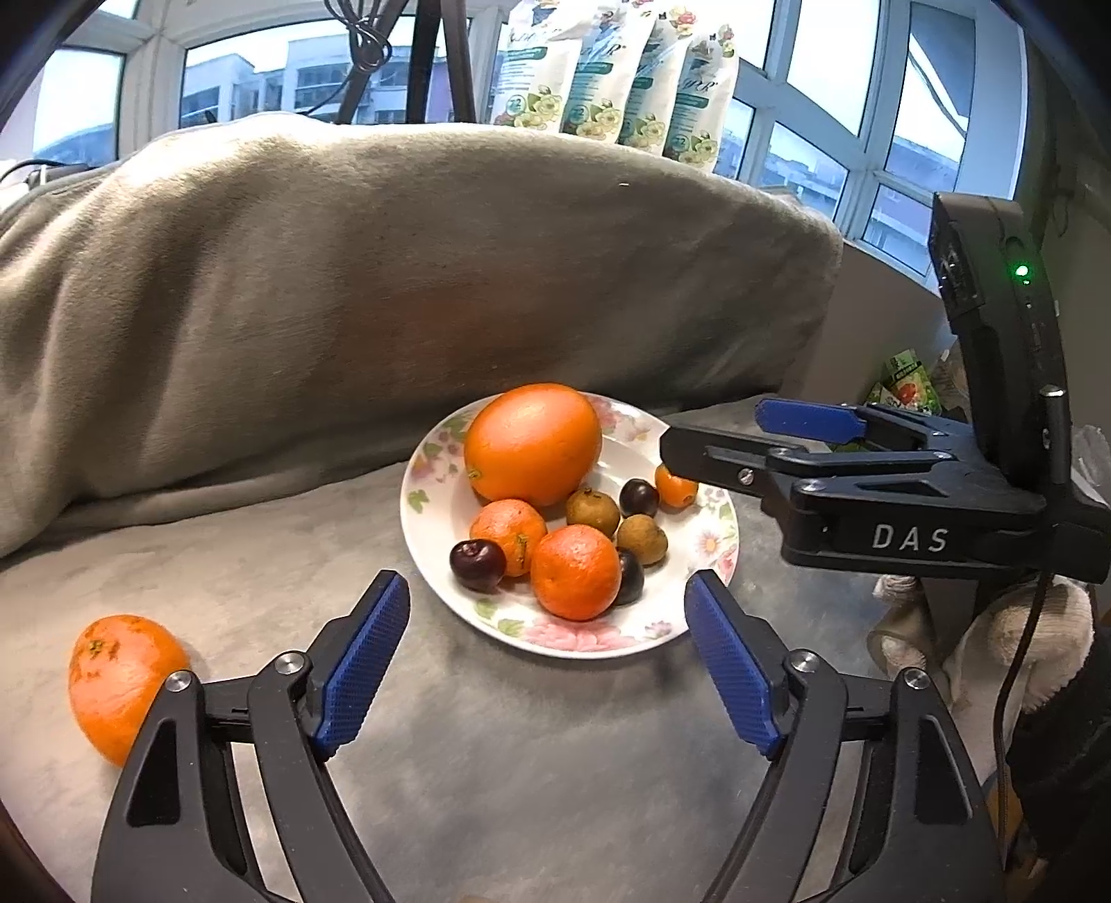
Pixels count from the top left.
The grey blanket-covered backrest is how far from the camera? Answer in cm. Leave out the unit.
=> 15
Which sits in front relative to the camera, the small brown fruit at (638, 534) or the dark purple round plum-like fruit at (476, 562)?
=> dark purple round plum-like fruit
